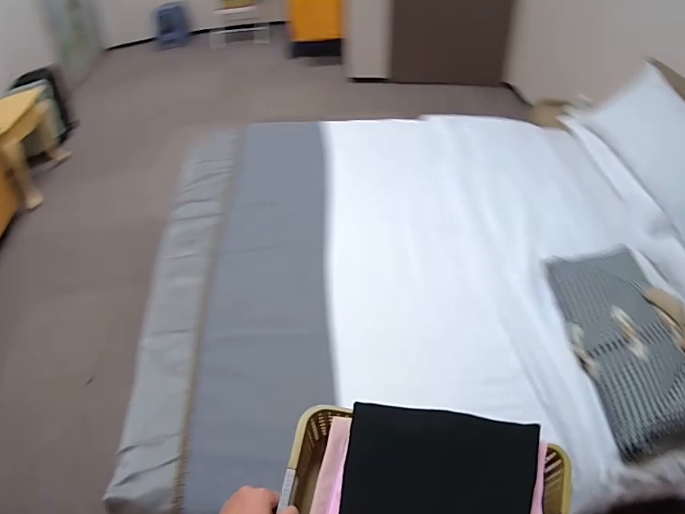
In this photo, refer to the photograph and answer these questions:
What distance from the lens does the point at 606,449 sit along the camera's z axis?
35.50 inches

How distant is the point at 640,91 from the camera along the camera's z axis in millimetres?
1887

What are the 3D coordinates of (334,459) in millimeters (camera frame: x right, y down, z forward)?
(-8, 221, 501)

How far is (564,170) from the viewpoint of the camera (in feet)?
5.689

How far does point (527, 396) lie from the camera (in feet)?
3.329

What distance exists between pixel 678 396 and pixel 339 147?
1.372 meters

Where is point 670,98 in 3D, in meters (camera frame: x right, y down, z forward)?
(1.420, -0.759, 1.699)

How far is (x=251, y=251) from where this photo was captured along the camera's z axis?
134.4cm

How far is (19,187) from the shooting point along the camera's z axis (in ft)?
8.233

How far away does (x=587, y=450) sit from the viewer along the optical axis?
2.958 feet

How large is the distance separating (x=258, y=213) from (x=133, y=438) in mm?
765

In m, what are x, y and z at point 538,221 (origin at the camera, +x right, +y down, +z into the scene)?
(0.628, -0.132, 1.480)

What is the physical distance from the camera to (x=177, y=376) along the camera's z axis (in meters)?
1.057

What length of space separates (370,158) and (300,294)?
0.706 meters

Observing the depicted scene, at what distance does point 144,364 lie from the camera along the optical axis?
1081mm

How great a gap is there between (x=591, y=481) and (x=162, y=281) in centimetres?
121.8

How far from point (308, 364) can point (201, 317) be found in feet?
1.011
